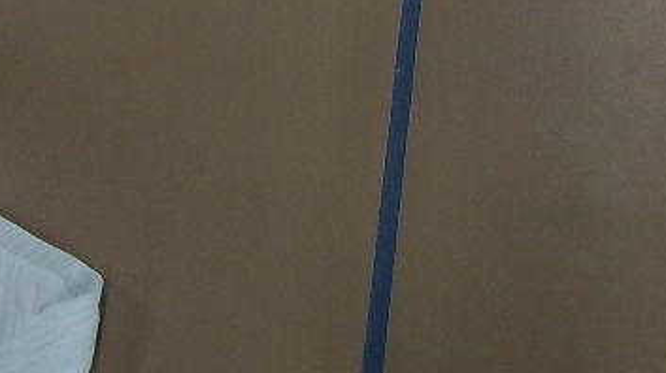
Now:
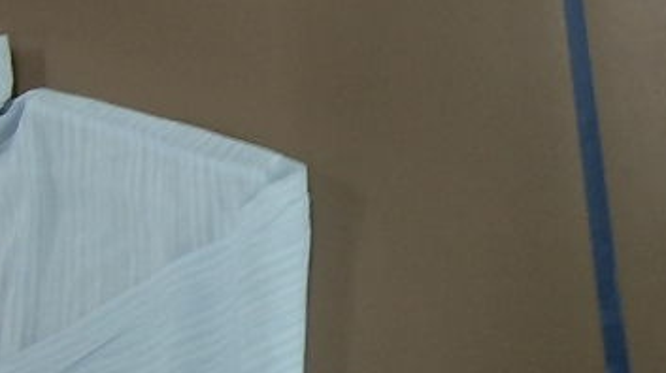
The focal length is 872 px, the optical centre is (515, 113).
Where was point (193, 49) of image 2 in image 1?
[21, 134]
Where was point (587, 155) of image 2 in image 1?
[376, 318]
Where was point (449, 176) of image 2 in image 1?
[241, 315]
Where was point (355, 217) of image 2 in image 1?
[142, 342]
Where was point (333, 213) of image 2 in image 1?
[122, 334]
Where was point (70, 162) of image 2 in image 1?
out of view
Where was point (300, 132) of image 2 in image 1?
[108, 242]
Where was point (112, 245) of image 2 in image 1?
out of view
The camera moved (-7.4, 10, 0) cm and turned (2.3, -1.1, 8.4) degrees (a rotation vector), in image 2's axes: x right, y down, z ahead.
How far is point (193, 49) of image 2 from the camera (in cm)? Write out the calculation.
Match in image 1: (21, 134)
Lens distortion: small
Without the rotation = (21, 134) rotated by (-2.3, 1.1, -8.4) degrees = (52, 239)
Disparity in y = 239 - 49 = 190 px
Pixels from centre = 239 - 113 = 126 px
Depth = (focal length * move down - pixels from centre * move ahead) / disparity = (872 * 10 - 126 * 0) / 190 = (8720 - 0) / 190 = 8720 / 190 = 45.9 cm
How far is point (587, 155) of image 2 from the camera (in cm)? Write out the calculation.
Match in image 1: (376, 318)
Lens distortion: small
Without the rotation = (376, 318) rotated by (-2.3, 1.1, -8.4) degrees = (426, 372)
Disparity in y = 372 - 155 = 217 px
Pixels from centre = 372 - 113 = 259 px
Depth = (focal length * move down - pixels from centre * move ahead) / disparity = (872 * 10 - 259 * 0) / 217 = (8720 - 0) / 217 = 8720 / 217 = 40.2 cm
